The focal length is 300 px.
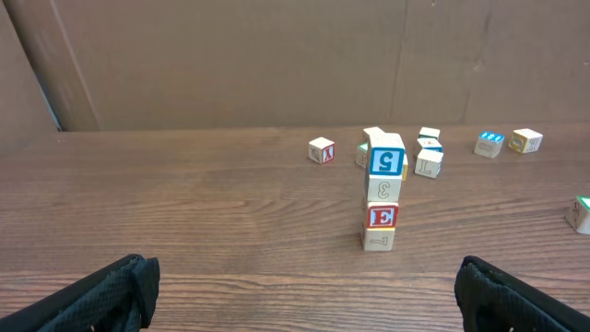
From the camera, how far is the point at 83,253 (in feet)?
1.088

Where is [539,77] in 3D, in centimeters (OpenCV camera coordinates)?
(45.7, -16.7, 55.7)

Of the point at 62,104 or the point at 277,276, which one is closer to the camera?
the point at 277,276

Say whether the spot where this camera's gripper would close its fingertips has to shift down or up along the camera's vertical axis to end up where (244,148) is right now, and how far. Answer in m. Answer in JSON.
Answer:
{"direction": "up", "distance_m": 0.068}

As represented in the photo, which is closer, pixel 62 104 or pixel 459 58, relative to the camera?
pixel 459 58

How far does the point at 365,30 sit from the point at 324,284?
443 mm

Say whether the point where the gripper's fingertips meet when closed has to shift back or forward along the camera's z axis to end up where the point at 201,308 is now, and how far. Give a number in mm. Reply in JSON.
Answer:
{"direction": "forward", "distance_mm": 173}

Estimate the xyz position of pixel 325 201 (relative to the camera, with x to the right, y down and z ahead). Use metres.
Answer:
(0.039, 0.046, 0.398)

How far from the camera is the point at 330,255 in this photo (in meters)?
0.316

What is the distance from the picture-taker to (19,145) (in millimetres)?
598

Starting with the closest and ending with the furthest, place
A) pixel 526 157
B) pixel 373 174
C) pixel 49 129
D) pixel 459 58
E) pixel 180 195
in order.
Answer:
pixel 373 174 → pixel 180 195 → pixel 526 157 → pixel 459 58 → pixel 49 129

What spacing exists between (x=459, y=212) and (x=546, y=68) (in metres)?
0.396

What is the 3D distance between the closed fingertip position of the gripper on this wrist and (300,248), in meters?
0.238

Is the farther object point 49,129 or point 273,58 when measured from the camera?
point 49,129

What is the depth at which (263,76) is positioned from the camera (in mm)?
587

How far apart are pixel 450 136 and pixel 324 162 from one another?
25.2 cm

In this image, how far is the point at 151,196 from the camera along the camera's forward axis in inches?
16.57

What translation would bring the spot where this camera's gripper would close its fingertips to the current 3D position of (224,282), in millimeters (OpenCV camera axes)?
(-69, 80, 197)

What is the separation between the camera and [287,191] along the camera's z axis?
42.2 centimetres

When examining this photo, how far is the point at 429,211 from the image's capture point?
0.372 metres

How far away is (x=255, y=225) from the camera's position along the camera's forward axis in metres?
0.363

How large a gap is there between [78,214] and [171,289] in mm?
205

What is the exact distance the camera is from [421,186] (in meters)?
0.420

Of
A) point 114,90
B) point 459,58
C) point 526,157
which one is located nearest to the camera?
point 526,157

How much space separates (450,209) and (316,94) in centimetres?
33.7

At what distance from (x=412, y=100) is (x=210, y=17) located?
0.414 metres

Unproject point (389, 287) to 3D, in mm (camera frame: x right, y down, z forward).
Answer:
(87, 113, 280)
